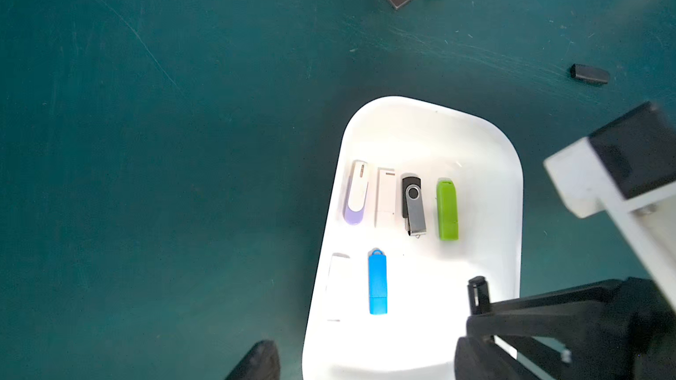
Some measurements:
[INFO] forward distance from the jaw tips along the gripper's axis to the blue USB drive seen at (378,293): 13.4 centimetres
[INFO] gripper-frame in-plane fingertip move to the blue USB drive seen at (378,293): right 0.8 centimetres, down 13.7 centimetres
